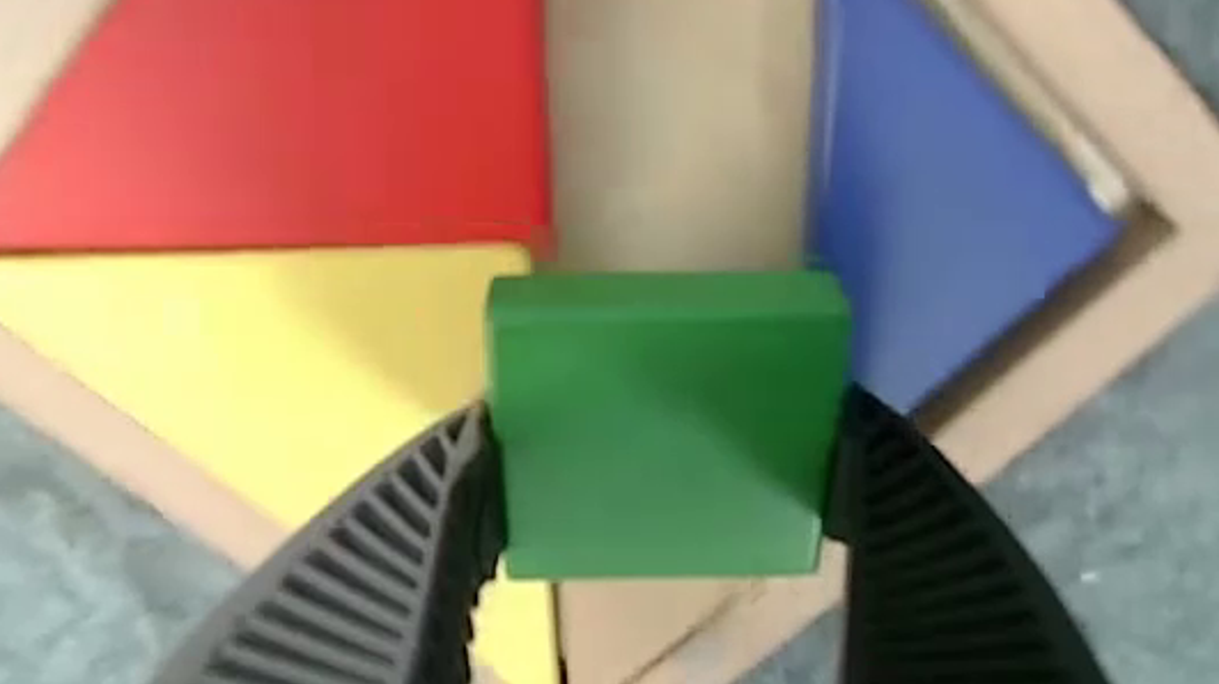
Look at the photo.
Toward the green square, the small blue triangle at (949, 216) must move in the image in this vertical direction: down.
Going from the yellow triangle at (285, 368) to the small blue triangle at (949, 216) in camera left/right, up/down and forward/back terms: 8.5 cm to the right, 1.9 cm up and 0.9 cm back.
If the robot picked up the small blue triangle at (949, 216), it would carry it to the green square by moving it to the left in the frame.
